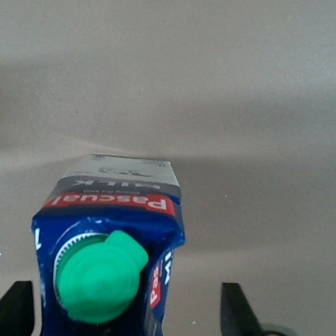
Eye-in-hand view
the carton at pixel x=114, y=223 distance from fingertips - 2.1 in
